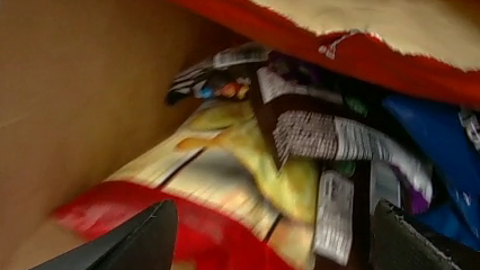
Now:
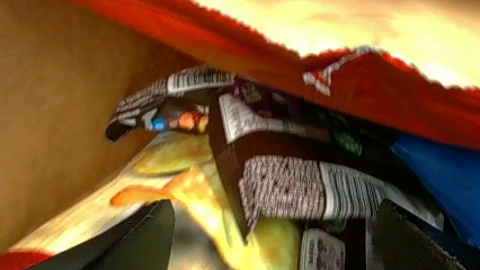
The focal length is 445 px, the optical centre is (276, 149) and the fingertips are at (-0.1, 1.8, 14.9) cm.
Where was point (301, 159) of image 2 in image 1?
[320, 113]
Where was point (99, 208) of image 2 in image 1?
[167, 152]
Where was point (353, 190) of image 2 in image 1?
[359, 138]
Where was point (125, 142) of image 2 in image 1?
[180, 106]
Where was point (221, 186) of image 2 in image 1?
[260, 135]
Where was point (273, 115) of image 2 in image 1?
[299, 82]
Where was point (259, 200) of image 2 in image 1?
[289, 143]
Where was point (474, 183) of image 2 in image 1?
[445, 128]
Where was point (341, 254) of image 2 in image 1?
[351, 192]
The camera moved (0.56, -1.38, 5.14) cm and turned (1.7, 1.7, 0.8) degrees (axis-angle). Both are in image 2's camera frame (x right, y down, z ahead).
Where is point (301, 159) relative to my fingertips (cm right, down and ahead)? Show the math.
In image 1: (320, 113)
Lens distortion: small
Corrected for the turn = (320, 113) rotated by (-1.7, -1.7, -0.8) degrees = (306, 126)
Shift in y = 126 - 159 = -33 px
Pixels from centre = 126 - 149 = -23 px
Depth = (focal length * move down - pixels from centre * move ahead) / shift = (445 * (-1.38) - (-23) * 5.14) / (-33) = (-614.1 - (-118.22)) / (-33) = -495.88 / (-33) = 15.0 cm
Right of the camera = (x - centre x) * depth / focal length = (301 - 276) * 15.0 / 445 = 0.8 cm
Down from the camera = (y - centre y) * depth / focal length = (159 - 149) * 15.0 / 445 = 0.3 cm
Offset = (right, down, depth) - fingertips = (0.8, 0.3, 15.0) - (-0.1, 1.8, 14.9) = (0.9, -1.5, 0.1) cm
Would closing now pinch that exact spot? maybe
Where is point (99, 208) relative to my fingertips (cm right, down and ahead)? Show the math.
In image 1: (167, 152)
Lens distortion: small
Corrected for the turn = (167, 152) rotated by (-1.7, -1.7, -0.8) degrees = (153, 167)
Shift in x = 153 - 99 = 54 px
Pixels from centre = 153 - 276 = -123 px
Depth = (focal length * move right - pixels from centre * move ahead) / shift = (445 * 0.56 - (-123) * 5.14) / 54 = (249.2 - (-632.22)) / 54 = 881.42 / 54 = 16.3 cm
Right of the camera = (x - centre x) * depth / focal length = (99 - 276) * 16.3 / 445 = -6.5 cm
Down from the camera = (y - centre y) * depth / focal length = (208 - 149) * 16.3 / 445 = 2.2 cm
Offset = (right, down, depth) - fingertips = (-6.5, 2.2, 16.3) - (-0.1, 1.8, 14.9) = (-6.4, 0.4, 1.4) cm
Would closing now pinch that exact spot? no
